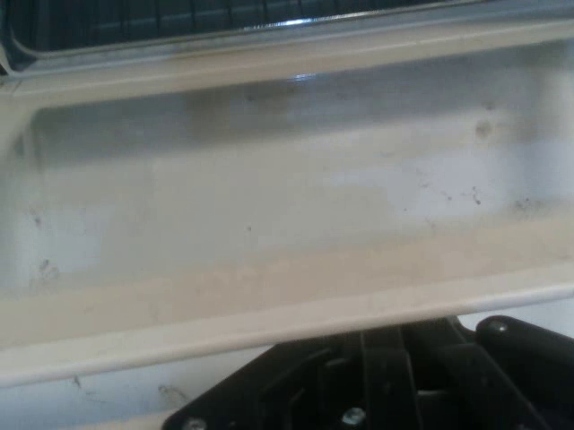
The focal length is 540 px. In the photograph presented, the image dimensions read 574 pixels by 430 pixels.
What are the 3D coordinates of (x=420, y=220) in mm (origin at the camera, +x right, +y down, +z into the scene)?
(80, 4, 329)

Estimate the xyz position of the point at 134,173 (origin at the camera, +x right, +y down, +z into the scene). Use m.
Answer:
(-0.098, -0.026, 0.350)

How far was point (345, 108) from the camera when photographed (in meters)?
0.36

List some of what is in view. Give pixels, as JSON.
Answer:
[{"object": "black linkage", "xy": [385, 375]}]

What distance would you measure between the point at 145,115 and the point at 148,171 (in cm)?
4.4

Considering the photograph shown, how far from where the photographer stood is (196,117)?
1.202 feet

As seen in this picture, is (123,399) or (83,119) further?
(83,119)

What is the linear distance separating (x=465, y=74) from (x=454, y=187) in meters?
0.09

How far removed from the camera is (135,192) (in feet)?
1.13

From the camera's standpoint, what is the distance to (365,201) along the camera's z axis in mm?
335

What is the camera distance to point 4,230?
13.23 inches

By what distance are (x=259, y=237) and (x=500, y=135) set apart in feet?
0.55

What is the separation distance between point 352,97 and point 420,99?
0.04m

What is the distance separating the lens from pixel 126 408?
0.29 m

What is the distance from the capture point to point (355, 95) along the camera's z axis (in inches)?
14.52

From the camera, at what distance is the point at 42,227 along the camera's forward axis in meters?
0.34
